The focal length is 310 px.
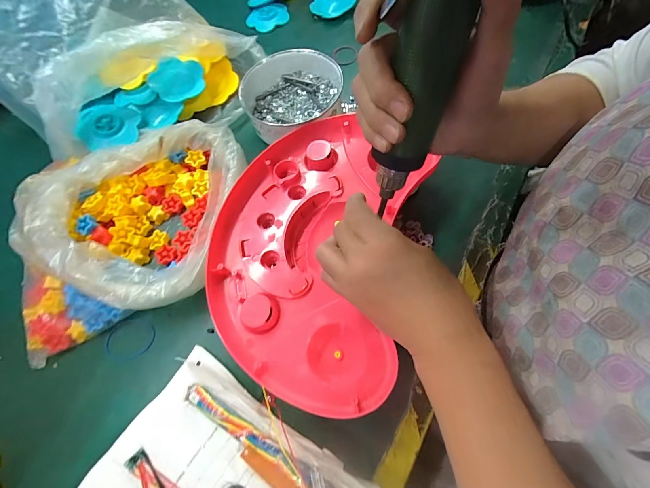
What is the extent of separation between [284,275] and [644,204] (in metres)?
0.296

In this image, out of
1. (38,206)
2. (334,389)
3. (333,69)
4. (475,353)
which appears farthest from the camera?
(333,69)

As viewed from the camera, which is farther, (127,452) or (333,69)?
(333,69)

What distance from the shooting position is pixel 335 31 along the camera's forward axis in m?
0.566

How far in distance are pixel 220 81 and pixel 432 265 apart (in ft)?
1.503

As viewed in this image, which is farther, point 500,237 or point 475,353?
point 500,237

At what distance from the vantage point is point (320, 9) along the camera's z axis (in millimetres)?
561

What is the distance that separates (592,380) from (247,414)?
27.8 cm

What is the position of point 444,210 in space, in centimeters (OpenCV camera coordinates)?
(14.9, -4.2, 39.4)

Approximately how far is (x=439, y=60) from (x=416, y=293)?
0.150 m

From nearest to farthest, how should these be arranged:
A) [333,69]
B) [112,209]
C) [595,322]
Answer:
1. [595,322]
2. [112,209]
3. [333,69]

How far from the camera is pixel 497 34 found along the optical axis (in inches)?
6.93

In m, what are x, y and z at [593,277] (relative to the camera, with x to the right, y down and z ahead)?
(0.152, 0.019, 0.179)

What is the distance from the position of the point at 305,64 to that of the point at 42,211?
38.8cm

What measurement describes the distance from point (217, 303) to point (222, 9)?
68.2 cm

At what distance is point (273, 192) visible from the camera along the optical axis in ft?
1.297

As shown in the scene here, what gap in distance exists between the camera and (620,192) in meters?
0.182

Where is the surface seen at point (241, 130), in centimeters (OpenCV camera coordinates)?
(-12.7, -17.3, 48.0)

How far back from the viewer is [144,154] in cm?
40.3

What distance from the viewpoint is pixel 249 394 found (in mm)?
320

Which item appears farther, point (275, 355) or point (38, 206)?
point (38, 206)

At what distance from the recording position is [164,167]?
0.436m

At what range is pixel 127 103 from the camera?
0.449m
